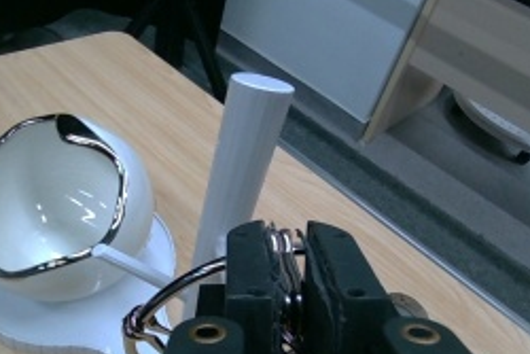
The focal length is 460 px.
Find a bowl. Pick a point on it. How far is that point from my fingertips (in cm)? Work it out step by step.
Where the fingertips would meet: pixel (281, 257), depth ≈ 11.2 cm
Bowl: pixel (56, 187), depth ≈ 37.0 cm
Ahead = object depth − fingertip depth = 37.0 − 11.2 = 25.8 cm
Right of the fingertips ≈ -16.1 cm
Down from the fingertips ≈ -4.1 cm
Total distance = √(ahead² + right² + down²) = √(25.8² + (-16.1)² + (-4.1)²) = 30.7 cm
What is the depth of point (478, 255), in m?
1.430
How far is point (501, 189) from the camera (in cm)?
163.6
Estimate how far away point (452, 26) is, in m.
1.284
